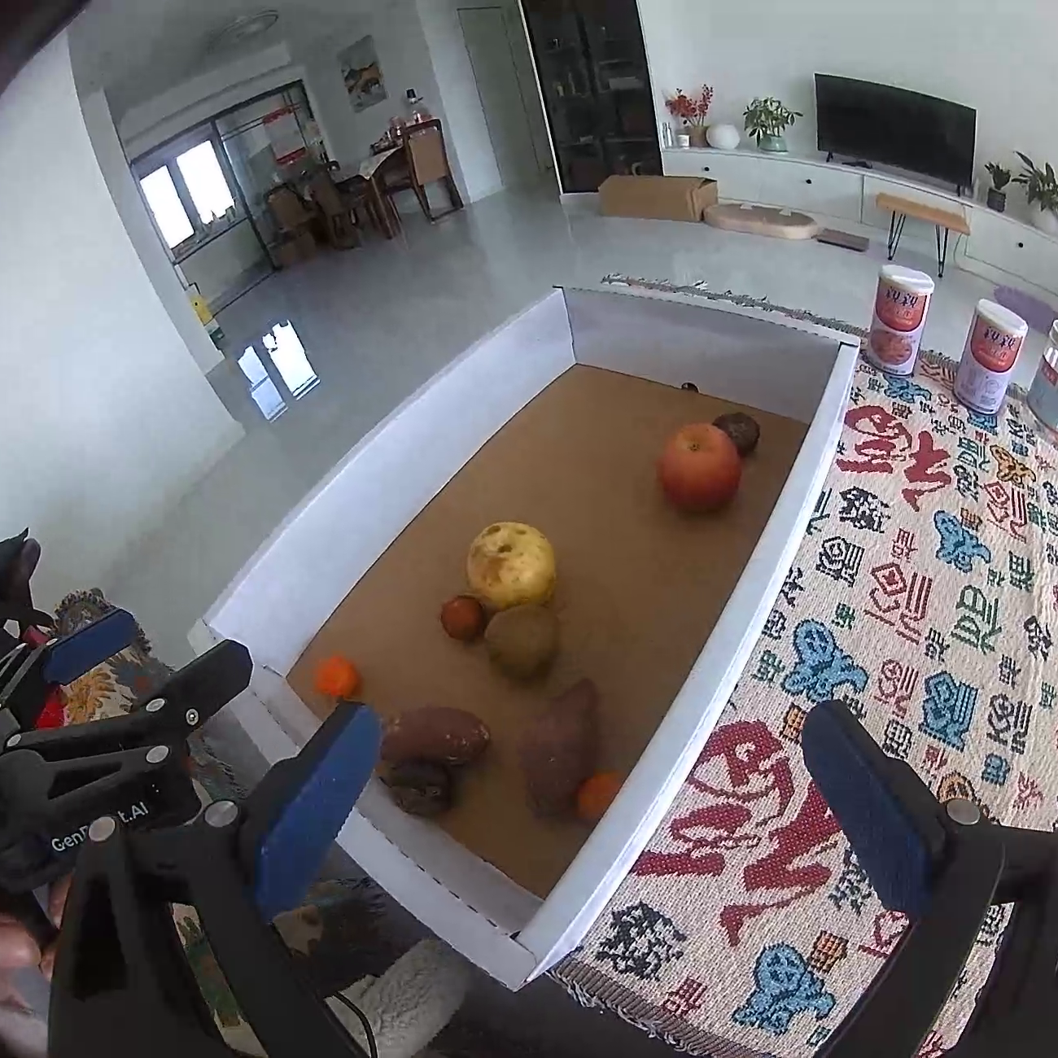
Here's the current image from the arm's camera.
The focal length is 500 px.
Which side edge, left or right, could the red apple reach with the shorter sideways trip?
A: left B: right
B
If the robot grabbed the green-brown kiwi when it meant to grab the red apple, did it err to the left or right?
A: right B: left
B
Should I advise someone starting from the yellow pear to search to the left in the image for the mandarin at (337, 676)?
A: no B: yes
B
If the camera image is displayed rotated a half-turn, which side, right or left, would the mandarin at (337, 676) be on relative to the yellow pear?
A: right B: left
A
